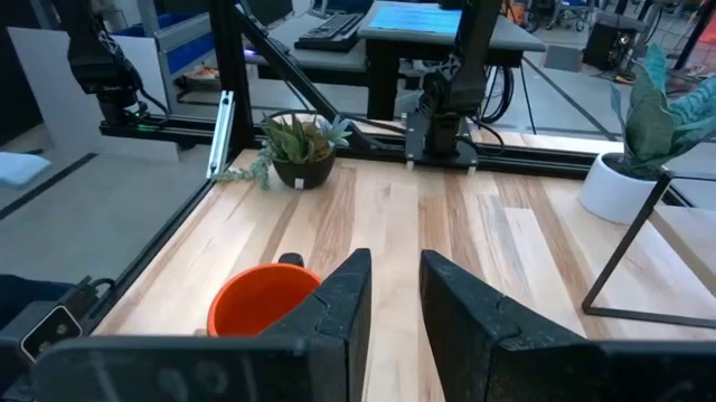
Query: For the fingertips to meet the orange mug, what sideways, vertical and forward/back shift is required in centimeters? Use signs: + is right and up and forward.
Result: [-8.7, -11.3, 15.3]
